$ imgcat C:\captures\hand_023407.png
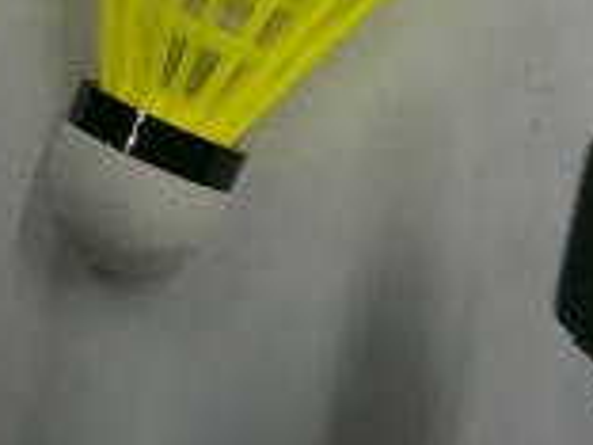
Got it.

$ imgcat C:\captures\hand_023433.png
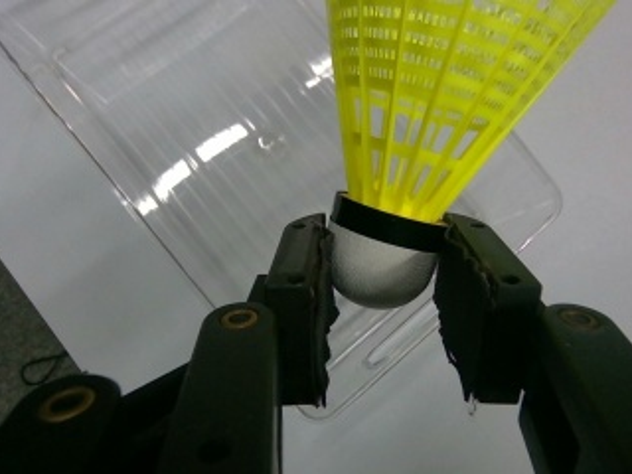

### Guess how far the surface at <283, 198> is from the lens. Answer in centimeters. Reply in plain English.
25.6 cm or so.

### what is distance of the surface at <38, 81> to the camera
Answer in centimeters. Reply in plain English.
25.2 cm, roughly.

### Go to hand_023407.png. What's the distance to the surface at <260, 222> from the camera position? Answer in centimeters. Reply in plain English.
It's roughly 12.5 cm from the lens.

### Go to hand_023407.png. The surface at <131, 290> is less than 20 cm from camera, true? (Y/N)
Y

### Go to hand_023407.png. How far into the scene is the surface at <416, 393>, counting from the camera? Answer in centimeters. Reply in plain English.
It's about 12.3 cm away.

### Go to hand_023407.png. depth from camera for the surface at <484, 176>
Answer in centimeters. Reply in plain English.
That's 12.8 cm.

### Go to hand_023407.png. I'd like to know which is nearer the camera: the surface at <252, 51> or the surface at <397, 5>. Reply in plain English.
That's the surface at <252, 51>.

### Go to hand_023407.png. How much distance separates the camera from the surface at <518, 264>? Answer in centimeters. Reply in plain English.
The depth is 12.7 cm.

